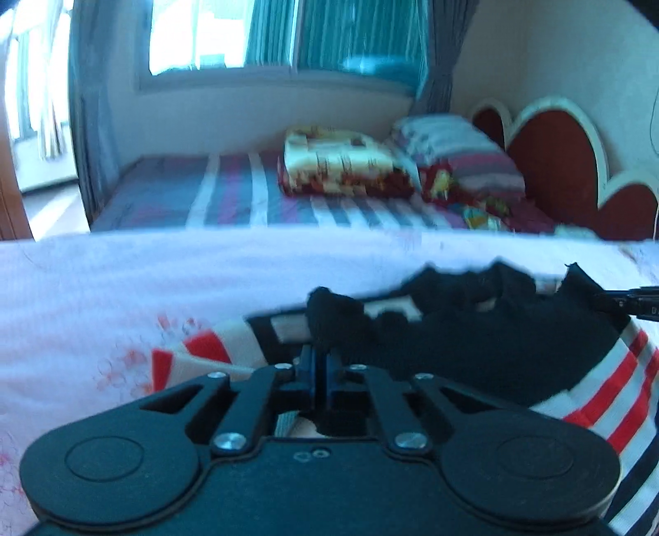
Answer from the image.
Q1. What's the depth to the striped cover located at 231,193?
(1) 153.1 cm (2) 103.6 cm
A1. 2

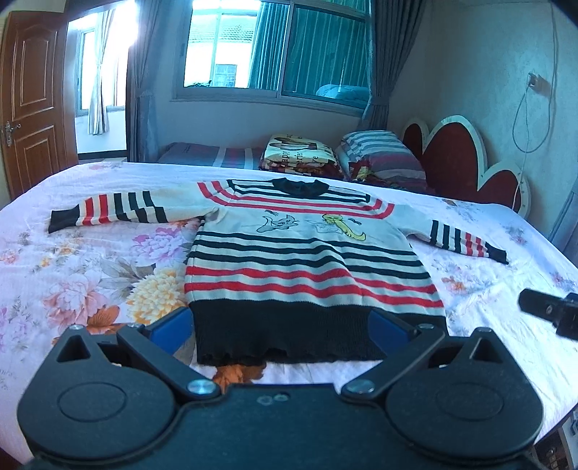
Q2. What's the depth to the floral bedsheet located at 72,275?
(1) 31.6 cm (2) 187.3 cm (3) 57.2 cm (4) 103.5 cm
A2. 1

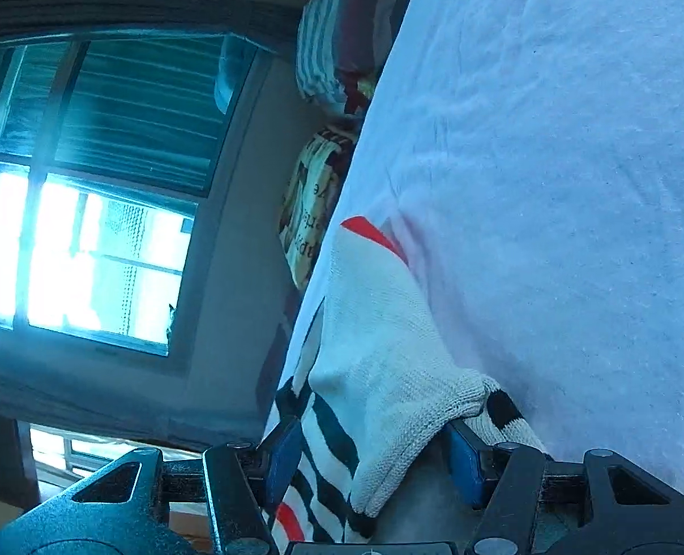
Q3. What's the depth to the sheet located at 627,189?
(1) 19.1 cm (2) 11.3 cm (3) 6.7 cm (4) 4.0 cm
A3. 2

